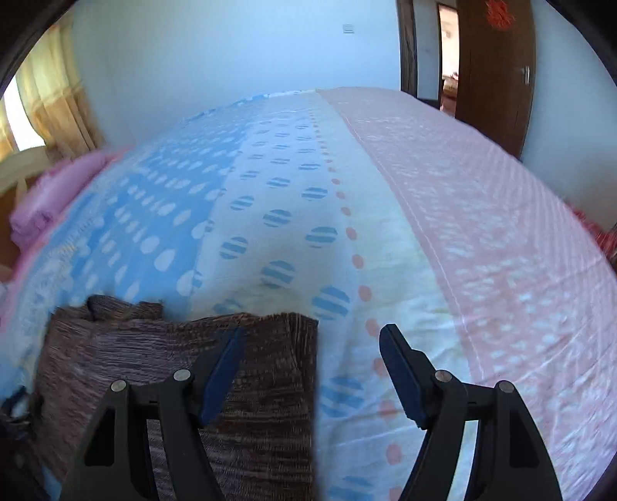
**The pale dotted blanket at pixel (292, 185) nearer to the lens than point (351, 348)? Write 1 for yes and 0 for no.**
0

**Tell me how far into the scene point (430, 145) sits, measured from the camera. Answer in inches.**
Estimated at 13.9 inches.

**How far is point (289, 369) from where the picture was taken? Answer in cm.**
13.4 centimeters from the camera.

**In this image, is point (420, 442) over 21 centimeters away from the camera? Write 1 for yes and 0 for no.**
0

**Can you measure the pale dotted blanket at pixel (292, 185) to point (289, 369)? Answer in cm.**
My estimate is 22.8 centimeters.

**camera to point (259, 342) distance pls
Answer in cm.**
I'd say 14.1 centimeters.

